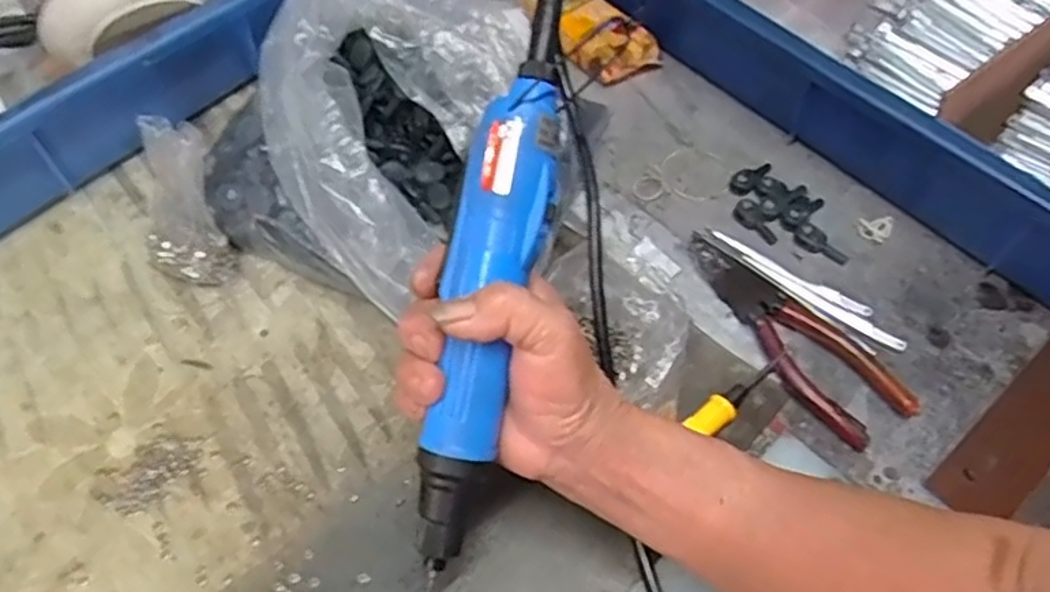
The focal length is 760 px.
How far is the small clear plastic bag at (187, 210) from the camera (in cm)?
43.8
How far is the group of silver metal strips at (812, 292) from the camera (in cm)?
46.4
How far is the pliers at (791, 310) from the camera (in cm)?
43.9
